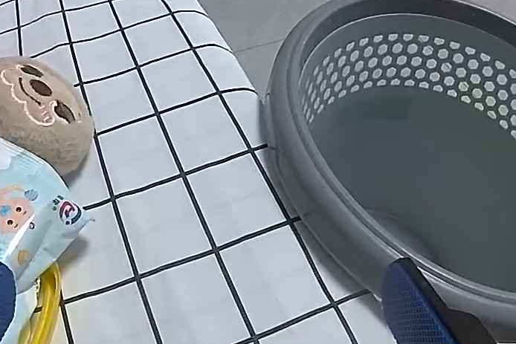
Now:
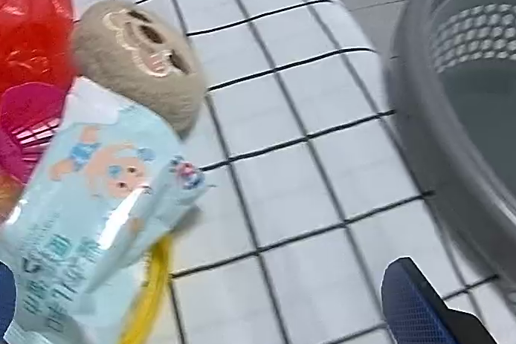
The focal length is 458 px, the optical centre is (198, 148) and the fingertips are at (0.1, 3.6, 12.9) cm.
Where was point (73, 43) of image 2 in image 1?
out of view
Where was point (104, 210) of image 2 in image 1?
out of view
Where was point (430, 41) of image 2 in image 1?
[310, 76]
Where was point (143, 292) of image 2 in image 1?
[38, 315]
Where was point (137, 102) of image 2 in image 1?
[27, 149]
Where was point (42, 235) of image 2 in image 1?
out of view
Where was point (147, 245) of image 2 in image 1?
[37, 274]
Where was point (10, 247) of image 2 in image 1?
out of view
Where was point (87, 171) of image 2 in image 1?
out of view
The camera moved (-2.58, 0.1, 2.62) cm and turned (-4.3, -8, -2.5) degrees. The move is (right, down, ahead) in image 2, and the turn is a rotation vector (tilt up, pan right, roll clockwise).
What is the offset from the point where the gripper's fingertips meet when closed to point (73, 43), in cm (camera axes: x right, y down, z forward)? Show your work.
Match in image 1: out of view, so can't triangulate
Estimated depth ≈ 20.1 cm
Right of the camera ≈ -5.7 cm
Down from the camera ≈ -4.8 cm
Offset = (right, down, depth) - fingertips = (-5.7, -4.8, 20.1) - (0.1, 3.6, 12.9) = (-5.8, -8.4, 7.2) cm
Is that point where the fingertips would close? no
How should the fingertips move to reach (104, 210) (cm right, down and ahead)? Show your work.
Match in image 1: out of view, so can't triangulate
Estimated depth ≈ 15.4 cm
Right of the camera = (x - centre x) * depth / focal length = (104 - 198) * 15.4 / 458 = -3.2 cm
Down from the camera = (y - centre y) * depth / focal length = (210 - 148) * 15.4 / 458 = 2.1 cm
Offset = (right, down, depth) - fingertips = (-3.2, 2.1, 15.4) - (0.1, 3.6, 12.9) = (-3.3, -1.5, 2.5) cm
Is that point where the fingertips would close? no
